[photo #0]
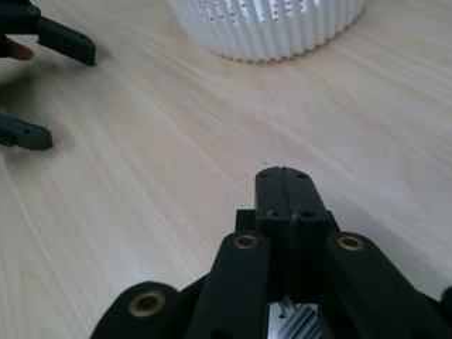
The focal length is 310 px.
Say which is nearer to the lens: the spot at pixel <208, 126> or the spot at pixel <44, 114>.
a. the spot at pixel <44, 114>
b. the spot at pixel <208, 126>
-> b.
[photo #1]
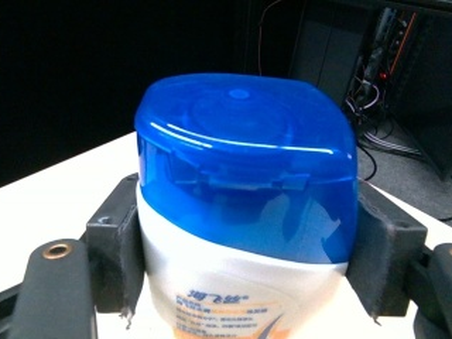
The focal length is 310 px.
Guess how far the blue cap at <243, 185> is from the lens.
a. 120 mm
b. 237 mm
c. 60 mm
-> c.
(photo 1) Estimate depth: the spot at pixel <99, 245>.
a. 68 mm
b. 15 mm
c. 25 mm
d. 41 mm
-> a.
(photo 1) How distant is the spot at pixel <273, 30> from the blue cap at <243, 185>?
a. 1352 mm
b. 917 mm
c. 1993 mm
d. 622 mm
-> a.
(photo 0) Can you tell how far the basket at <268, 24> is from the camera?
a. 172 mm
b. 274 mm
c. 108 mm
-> a.
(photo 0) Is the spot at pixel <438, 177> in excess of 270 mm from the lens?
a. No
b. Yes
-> a.
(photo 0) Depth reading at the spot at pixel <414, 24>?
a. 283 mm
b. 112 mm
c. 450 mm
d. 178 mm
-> d.
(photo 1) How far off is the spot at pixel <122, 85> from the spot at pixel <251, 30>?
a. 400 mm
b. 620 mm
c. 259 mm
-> b.
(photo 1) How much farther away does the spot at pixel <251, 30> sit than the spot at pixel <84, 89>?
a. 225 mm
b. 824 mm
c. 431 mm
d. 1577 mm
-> c.
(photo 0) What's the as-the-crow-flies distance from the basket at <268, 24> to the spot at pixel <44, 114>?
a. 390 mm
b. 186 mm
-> b.
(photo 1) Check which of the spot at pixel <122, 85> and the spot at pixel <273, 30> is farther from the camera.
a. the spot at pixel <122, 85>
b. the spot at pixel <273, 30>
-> b.
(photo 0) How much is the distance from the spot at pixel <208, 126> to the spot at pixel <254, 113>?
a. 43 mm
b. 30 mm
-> b.
